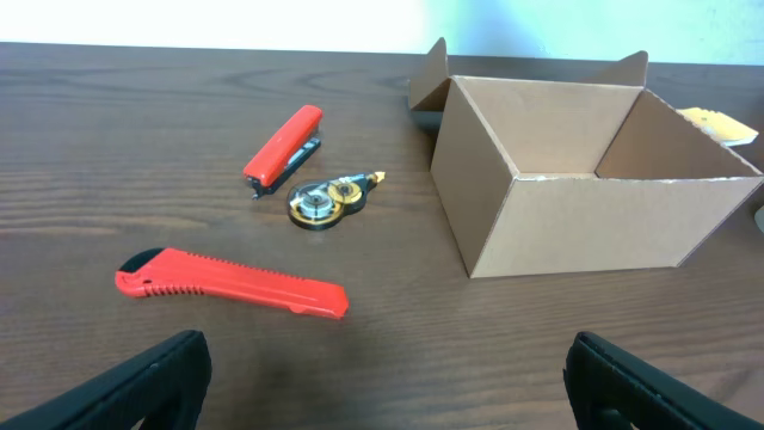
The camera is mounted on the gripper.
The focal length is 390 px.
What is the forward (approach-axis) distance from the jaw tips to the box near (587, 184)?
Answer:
Around 15.2 centimetres forward.
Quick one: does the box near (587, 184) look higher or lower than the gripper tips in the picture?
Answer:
In the picture, the box near (587, 184) appears higher than the gripper tips.
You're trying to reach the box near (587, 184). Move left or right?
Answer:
Pretty sure it's right.
